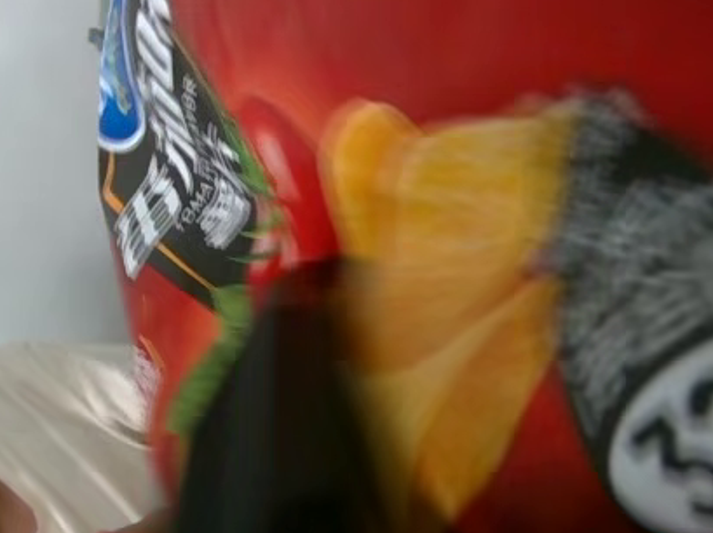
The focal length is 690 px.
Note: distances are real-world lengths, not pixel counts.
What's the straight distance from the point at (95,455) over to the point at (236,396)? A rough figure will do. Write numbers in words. Twenty-five inches.
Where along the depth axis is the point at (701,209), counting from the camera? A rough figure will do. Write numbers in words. Three inches.
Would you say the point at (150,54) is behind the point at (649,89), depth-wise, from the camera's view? Yes.
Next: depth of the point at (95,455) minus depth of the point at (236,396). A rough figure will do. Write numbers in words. Twenty-three inches.
